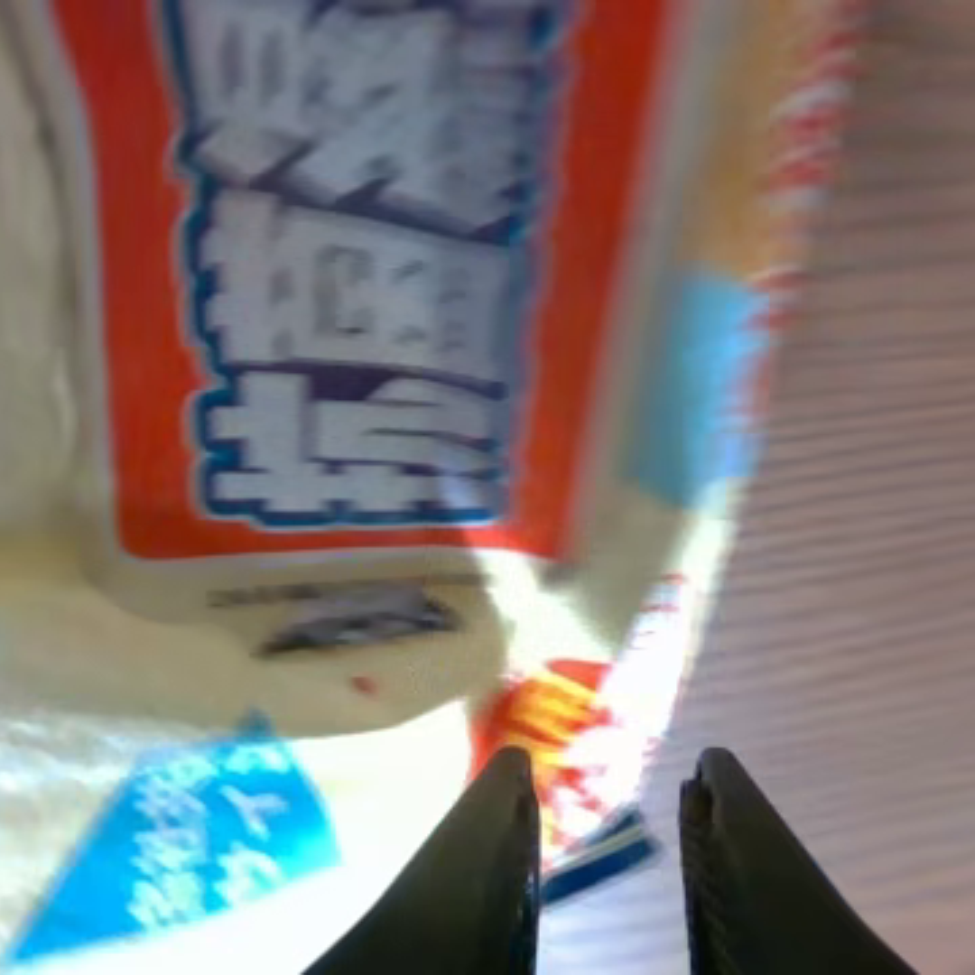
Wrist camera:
How far apart sideways are the gripper tips and the packet at pixel (272, 326), and in what direction?
[A] right by 4.2 centimeters
[B] left by 4.2 centimeters
Answer: B
how far is the packet at pixel (272, 326) in front of gripper along the direction its pointing
[A] 4.0 centimeters
[B] 2.7 centimeters
[C] 1.9 centimeters
[D] 1.3 centimeters
Answer: A
End effector frame, image vertical: up or down toward the packet at pixel (272, 326)?
[A] down
[B] up
Answer: B
